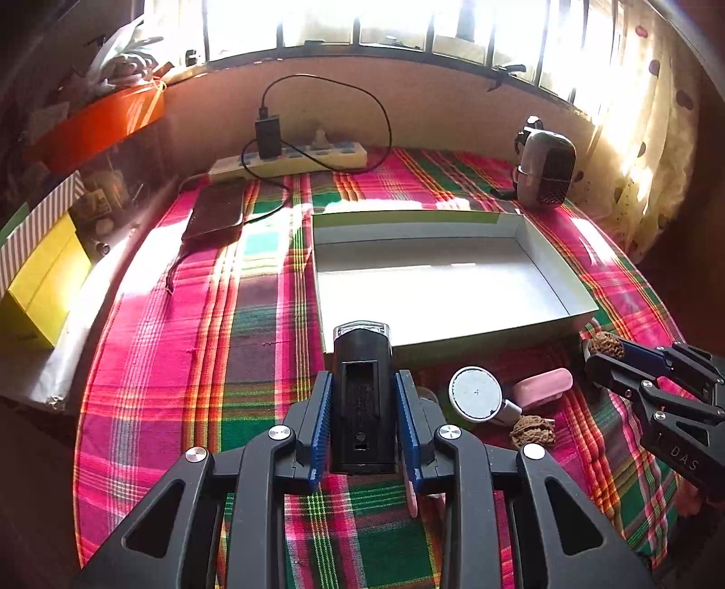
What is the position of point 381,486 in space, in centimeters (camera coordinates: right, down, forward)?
(1.1, 10.2, 13.6)

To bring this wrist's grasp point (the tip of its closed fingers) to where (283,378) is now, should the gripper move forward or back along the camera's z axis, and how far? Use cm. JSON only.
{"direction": "forward", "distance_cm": 4.8}

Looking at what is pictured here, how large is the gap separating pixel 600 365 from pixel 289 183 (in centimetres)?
41.7

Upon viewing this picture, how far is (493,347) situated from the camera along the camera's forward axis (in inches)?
7.34

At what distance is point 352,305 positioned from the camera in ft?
0.719

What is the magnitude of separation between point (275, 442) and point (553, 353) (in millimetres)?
226

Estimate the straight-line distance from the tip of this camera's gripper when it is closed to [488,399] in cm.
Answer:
7.4

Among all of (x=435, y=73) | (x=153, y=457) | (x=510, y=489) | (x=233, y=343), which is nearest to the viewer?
(x=510, y=489)

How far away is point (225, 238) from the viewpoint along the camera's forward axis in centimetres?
27.4

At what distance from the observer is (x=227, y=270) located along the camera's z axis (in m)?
0.243

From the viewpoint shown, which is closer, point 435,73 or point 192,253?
point 192,253

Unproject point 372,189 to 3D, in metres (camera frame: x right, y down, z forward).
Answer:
(0.013, -0.163, 0.361)

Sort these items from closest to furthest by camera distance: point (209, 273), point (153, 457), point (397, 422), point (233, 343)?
point (397, 422) → point (153, 457) → point (233, 343) → point (209, 273)

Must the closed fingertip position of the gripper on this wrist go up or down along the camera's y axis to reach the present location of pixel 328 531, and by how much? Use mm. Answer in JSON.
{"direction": "down", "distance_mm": 88}

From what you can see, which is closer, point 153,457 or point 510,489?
point 510,489

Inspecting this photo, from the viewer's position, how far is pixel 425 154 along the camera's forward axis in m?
0.490

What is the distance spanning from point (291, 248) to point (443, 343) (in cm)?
17.5

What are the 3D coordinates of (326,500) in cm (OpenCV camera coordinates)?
(-2.0, 10.8, 12.9)

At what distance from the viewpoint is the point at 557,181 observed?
0.327m

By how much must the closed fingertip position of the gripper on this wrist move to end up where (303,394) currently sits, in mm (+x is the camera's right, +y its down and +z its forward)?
(-38, 21, 42)

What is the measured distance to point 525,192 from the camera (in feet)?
1.153

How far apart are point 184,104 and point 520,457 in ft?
2.106

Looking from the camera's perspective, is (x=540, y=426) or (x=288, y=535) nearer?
(x=288, y=535)

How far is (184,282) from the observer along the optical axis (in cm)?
23.2

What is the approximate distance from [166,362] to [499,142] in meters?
0.718

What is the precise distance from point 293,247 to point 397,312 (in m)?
0.124

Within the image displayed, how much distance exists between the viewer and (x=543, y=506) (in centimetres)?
4.3
